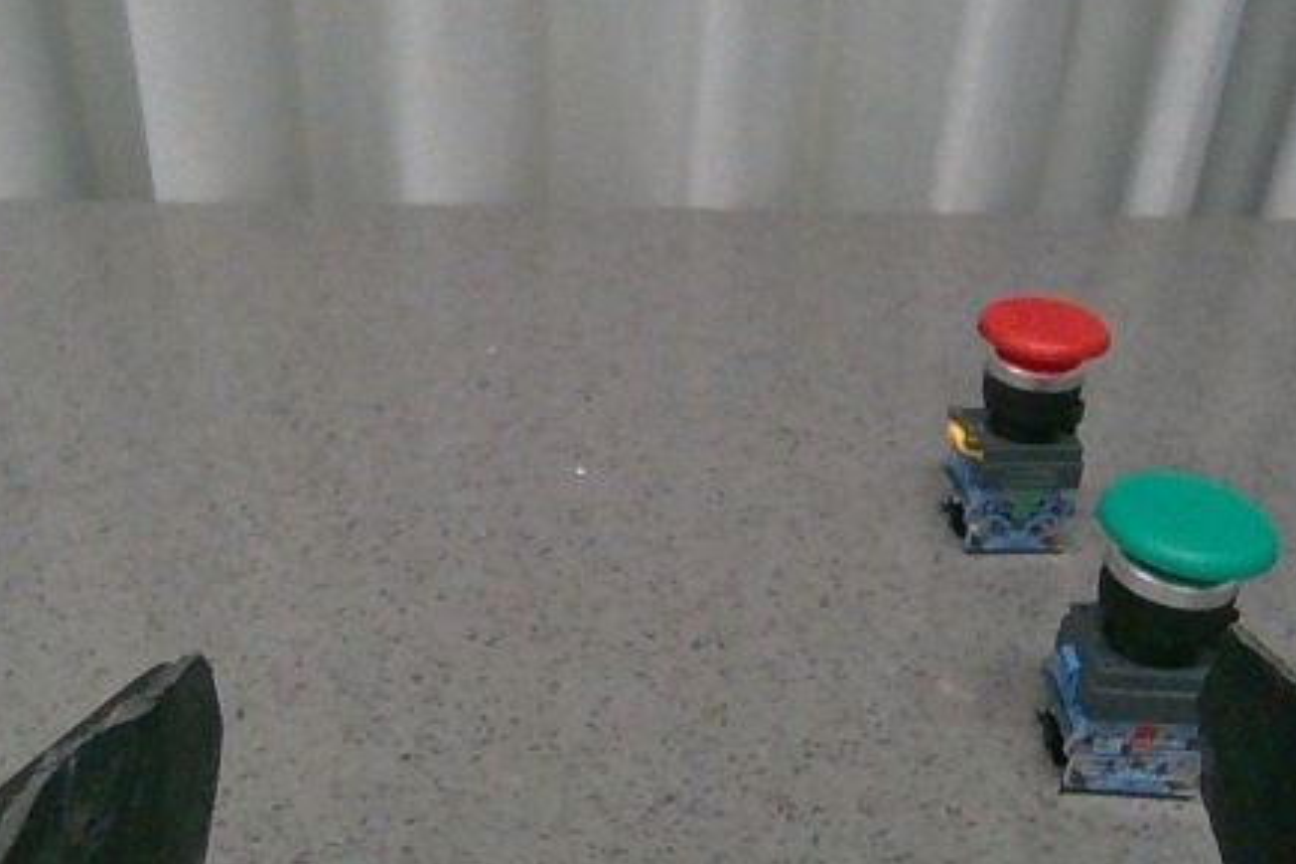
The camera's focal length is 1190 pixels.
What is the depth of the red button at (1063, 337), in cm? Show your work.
Real span ≈ 3.8 cm
Endpoints: (978, 325), (1111, 344)
Span in pixels = sqrt((1111 - 978)^2 + (344 - 325)^2) = 134 px
Depth = focal length * real span / span in pixels = 1190 * 3.8 / 134 = 33.7 cm
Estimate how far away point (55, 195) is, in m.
0.697
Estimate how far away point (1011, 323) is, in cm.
35.8
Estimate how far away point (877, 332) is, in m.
0.535
